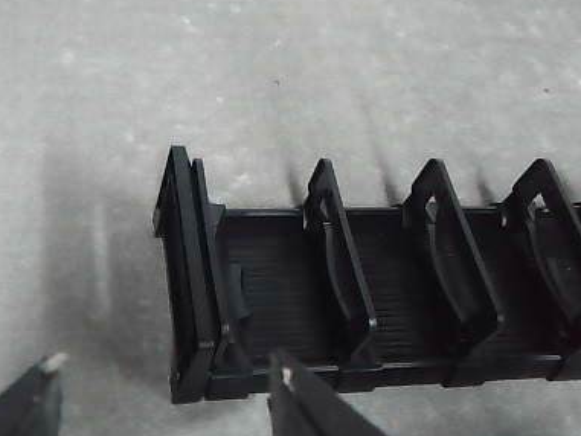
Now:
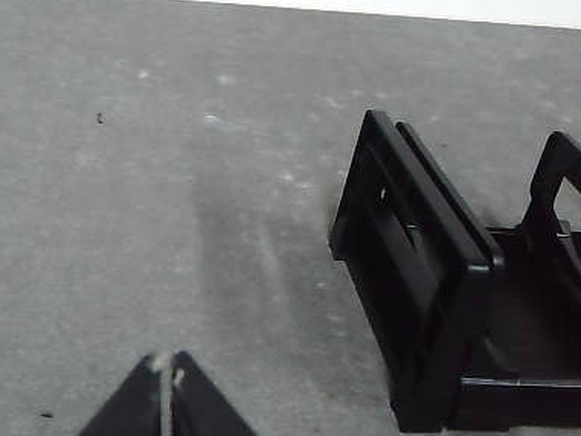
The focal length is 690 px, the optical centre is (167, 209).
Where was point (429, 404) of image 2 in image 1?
[188, 392]
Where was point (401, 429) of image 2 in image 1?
[173, 401]
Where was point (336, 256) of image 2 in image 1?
[156, 234]
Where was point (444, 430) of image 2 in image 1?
[203, 400]
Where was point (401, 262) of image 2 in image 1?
[181, 288]
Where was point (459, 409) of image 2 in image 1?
[210, 392]
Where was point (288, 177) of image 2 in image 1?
[130, 137]
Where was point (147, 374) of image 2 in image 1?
on the gripper
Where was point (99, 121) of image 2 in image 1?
out of view
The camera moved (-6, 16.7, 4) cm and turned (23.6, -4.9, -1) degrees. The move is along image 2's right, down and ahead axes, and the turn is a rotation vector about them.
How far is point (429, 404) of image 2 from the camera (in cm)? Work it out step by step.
Match in image 1: (188, 392)
Lens distortion: small
Corrected for the turn = (188, 392) rotated by (-23.6, 4.9, 1) degrees = (253, 761)
Parallax in y = 761 - 404 = 357 px
Pixels from centre = 761 - 209 = 552 px
Depth = (focal length × move down - pixels from centre × move ahead) / parallax = (690 × 16.7 - 552 × 4) / 357 = (11523 - 2208) / 357 = 9315 / 357 = 26.1 cm
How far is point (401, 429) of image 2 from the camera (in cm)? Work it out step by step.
Match in image 1: (173, 401)
Lens distortion: small
Corrected for the turn = (173, 401) rotated by (-23.6, 4.9, 1) degrees = (235, 774)
Parallax in y = 774 - 429 = 345 px
Pixels from centre = 774 - 209 = 565 px
Depth = (focal length × move down - pixels from centre × move ahead) / parallax = (690 × 16.7 - 565 × 4) / 345 = (11523 - 2260) / 345 = 9263 / 345 = 26.8 cm
